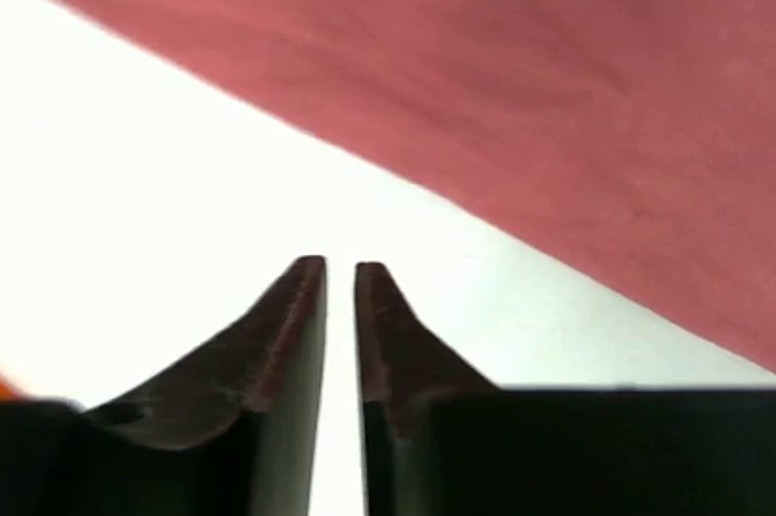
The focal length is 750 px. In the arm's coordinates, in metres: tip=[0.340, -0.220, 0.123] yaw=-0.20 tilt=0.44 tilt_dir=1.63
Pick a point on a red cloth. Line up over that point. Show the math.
Red cloth: at (715, 94)
Where the gripper would land: (392, 97)
Offset right in the picture ≈ 0.099 m
Offset up in the picture ≈ 0.007 m
Picture right, in the arm's axes = (cos(yaw), sin(yaw)) = (cos(-0.20), sin(-0.20)) = (0.980, -0.199)
Picture up, in the arm's axes = (-sin(yaw), cos(yaw)) = (0.199, 0.980)
Move = offset right · picture right + offset up · picture up = 0.099 · (0.980, -0.199) + 0.007 · (0.199, 0.980) = (0.098, -0.013) m
Target = tip + move = (0.340, -0.220) + (0.098, -0.013) = (0.438, -0.233) m
Length of the move = √(0.098² + (-0.013)²) = 0.099 m
Lined up before the move (within 0.02 m)? 0.099 ≥ 0.02, so no
